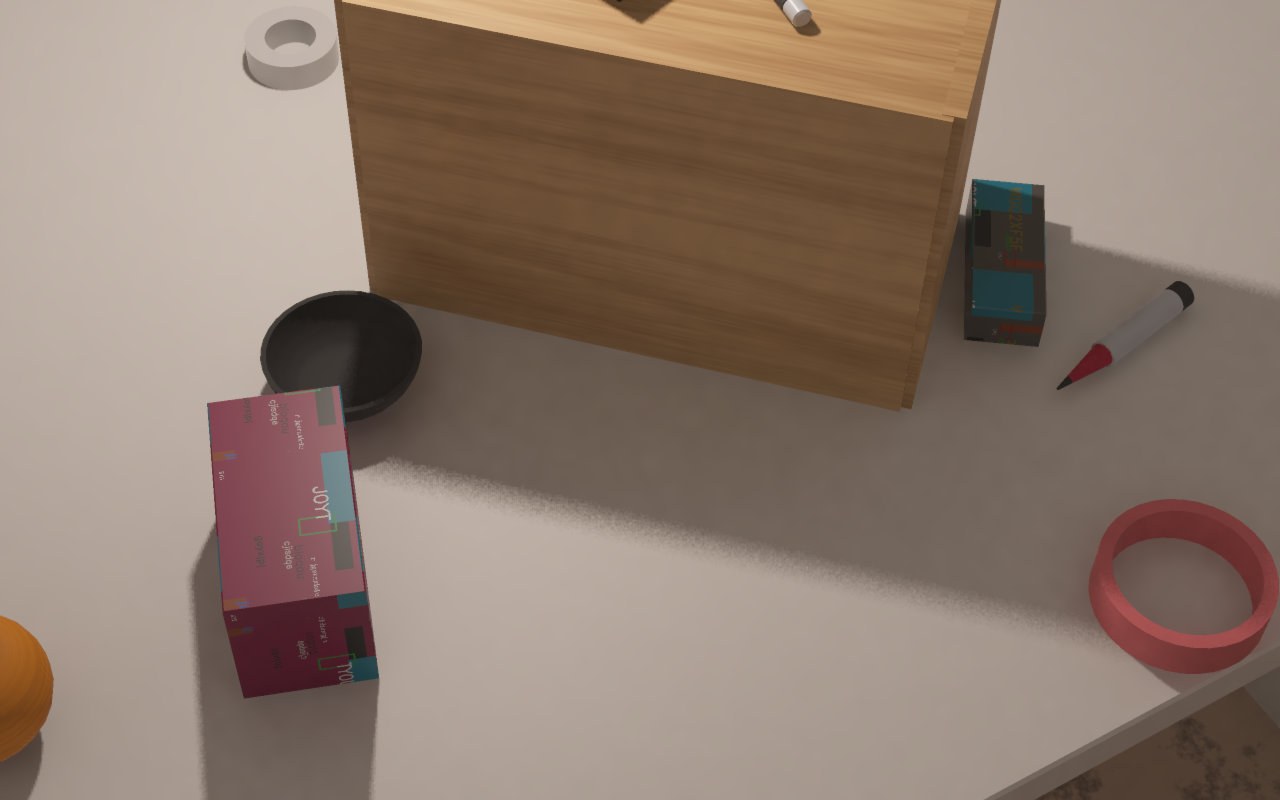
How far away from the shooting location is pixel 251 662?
99.3cm

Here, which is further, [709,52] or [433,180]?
[433,180]

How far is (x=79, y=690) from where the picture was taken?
1.02 metres

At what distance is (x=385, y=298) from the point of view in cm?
114.5

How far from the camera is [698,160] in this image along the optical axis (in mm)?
1035

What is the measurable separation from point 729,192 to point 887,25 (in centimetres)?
11.4

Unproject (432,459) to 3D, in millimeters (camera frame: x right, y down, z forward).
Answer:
(-111, 32, 1113)

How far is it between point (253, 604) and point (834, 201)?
34.4 cm

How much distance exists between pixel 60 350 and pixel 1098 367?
57.7 centimetres

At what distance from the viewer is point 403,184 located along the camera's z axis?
110.7 centimetres

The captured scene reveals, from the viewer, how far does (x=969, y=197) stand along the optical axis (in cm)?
122.1

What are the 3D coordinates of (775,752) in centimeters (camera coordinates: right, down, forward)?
(6.6, 17.1, 100.4)

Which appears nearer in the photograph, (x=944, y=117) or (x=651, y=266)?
(x=944, y=117)

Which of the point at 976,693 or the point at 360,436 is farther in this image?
the point at 360,436

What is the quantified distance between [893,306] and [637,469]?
0.16 m

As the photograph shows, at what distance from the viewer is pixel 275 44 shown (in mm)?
1315

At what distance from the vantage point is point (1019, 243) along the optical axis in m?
1.18
